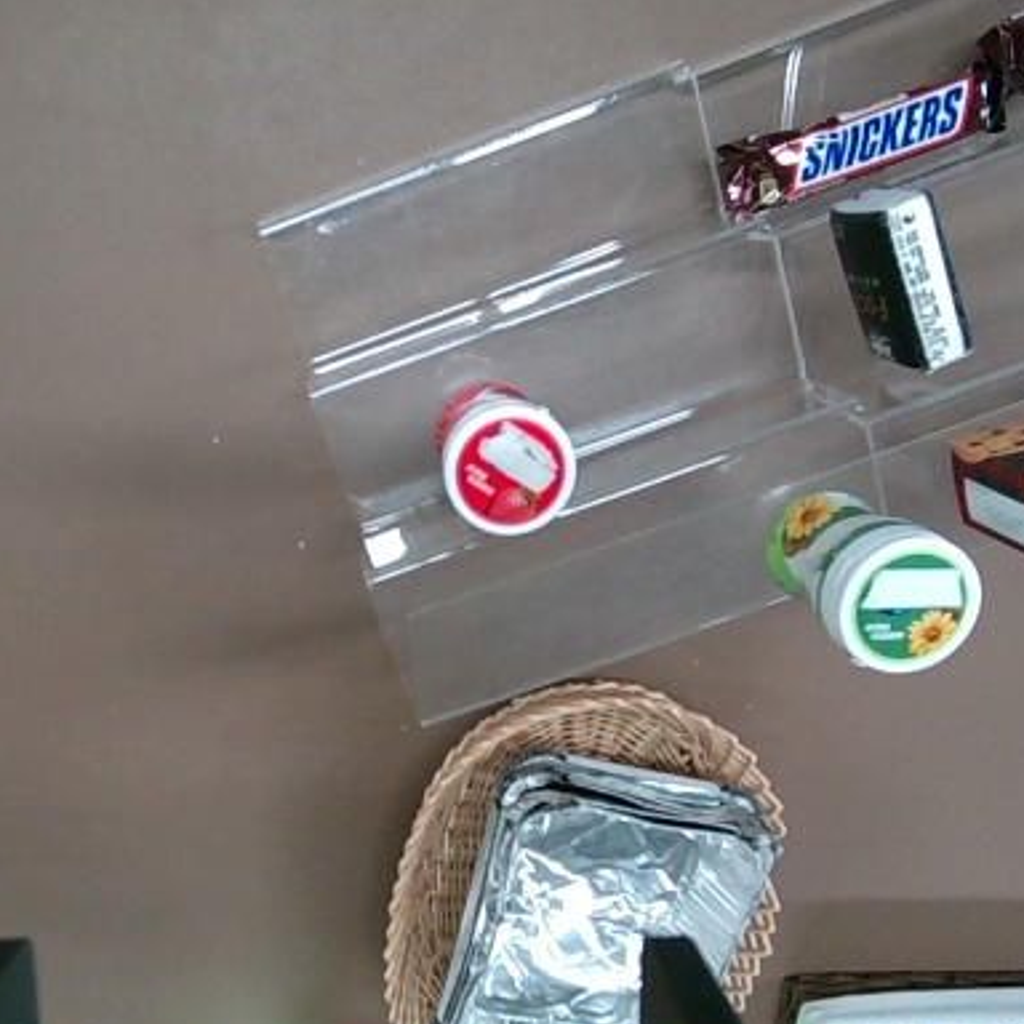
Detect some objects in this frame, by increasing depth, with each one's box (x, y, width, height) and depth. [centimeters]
white green-labeled jar: [768, 491, 213, 181]; 37.6 cm
white red-lidded cup: [435, 381, 141, 155]; 41.4 cm
small black box: [832, 189, 139, 182]; 42.1 cm
chocolate bar: [717, 69, 267, 152]; 47.0 cm

